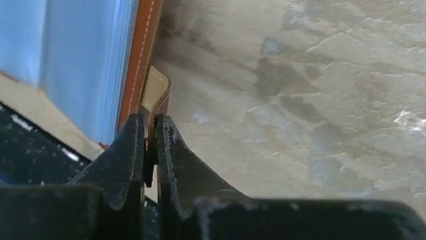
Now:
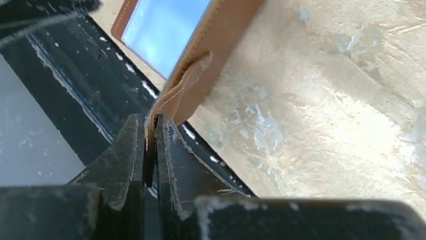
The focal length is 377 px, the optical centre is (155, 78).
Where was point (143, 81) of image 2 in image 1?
[13, 115]
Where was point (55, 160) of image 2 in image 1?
out of view
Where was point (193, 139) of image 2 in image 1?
[77, 160]
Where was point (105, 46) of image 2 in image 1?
out of view
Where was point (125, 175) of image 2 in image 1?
on the gripper
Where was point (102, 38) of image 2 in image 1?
out of view
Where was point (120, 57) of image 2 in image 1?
out of view
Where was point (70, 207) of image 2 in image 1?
on the gripper
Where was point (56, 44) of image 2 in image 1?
out of view
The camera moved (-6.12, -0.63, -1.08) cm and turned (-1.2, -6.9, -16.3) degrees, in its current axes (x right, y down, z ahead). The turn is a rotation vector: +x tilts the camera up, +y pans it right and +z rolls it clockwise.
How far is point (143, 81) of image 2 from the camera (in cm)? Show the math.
Match in image 1: (13, 115)
Lens distortion: small
With the camera's turn undone = (13, 115) rotated by (1.2, 6.9, 16.3) degrees = (59, 72)
Shift in x = 59 − 143 = -84 px
Pixels from centre = 59 − 155 = -96 px
Depth = (focal length × move right − pixels from centre × move ahead) ÷ shift = (377 × (-6.12) − (-96) × (-1.08)) ÷ (-84) = (-2307.24 − 103.68) ÷ (-84) = -2410.92 ÷ (-84) = 28.7 cm
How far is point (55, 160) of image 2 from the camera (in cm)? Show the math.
Match in image 1: out of view, so can't triangulate
Depth by eye ≈ 36.6 cm
